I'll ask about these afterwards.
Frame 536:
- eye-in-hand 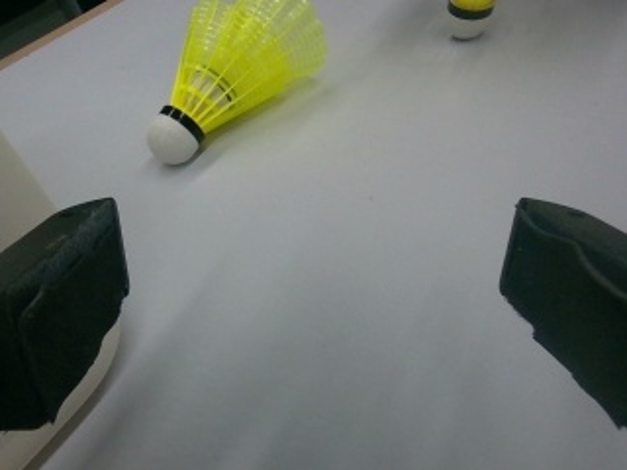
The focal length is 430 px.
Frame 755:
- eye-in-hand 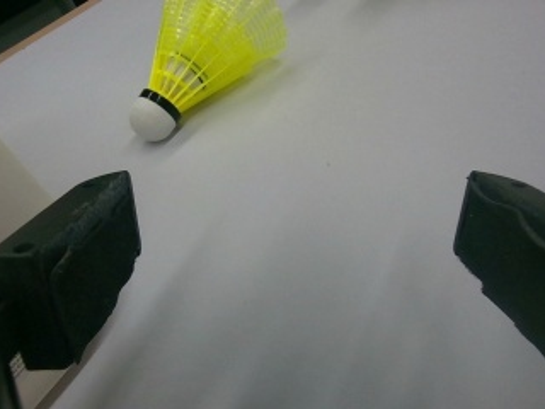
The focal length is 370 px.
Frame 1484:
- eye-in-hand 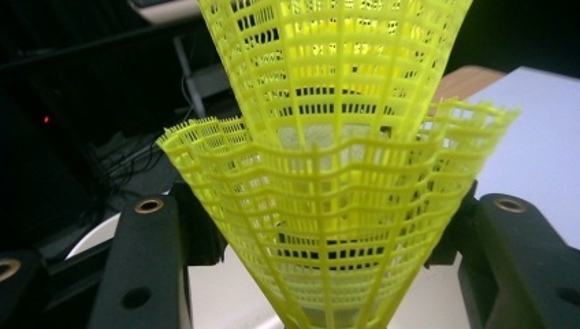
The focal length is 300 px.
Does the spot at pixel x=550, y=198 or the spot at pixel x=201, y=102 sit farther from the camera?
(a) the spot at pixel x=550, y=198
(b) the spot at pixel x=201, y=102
b
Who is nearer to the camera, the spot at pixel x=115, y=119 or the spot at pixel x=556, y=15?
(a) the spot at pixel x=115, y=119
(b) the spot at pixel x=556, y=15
b
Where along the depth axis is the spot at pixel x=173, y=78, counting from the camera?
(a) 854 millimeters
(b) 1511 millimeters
b
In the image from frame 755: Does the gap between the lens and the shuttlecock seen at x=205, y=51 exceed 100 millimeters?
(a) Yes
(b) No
a
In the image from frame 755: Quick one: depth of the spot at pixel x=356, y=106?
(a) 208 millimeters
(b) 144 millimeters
a
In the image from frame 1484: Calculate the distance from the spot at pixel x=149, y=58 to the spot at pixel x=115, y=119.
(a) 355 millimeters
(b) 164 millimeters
a
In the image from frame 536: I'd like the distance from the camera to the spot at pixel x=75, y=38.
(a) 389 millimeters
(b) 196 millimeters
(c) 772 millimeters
a
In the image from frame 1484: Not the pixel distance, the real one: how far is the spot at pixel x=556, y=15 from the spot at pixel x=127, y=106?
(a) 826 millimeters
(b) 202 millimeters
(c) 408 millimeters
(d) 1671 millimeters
d
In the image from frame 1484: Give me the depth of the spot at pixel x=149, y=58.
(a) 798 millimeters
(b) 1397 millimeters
b
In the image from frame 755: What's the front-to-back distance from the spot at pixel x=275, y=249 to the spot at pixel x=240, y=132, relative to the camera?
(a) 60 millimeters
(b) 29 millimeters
a
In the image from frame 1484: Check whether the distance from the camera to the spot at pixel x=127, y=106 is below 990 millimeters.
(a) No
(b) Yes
a
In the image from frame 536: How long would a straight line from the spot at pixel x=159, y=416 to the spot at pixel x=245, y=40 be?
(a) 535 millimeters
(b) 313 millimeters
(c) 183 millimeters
c
